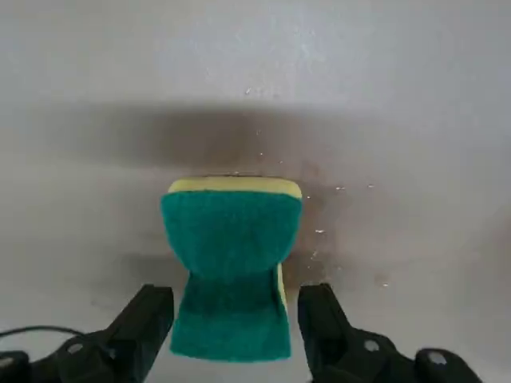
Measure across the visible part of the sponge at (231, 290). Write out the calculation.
True span ≈ 10.2 cm
Edge pixels: (231, 176), (231, 361)
Span in pixels = 361 − 176 = 185 px
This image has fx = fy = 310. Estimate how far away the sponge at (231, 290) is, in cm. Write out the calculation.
Depth = focal length × true span ÷ span in pixels = 310 × 10.2 ÷ 185 = 17.1 cm
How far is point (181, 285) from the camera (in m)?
0.196
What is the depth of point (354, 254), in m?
0.191
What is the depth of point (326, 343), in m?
0.099
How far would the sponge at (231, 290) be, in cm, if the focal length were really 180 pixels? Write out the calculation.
Depth = focal length × true span ÷ span in pixels = 180 × 10.2 ÷ 185 = 9.9 cm
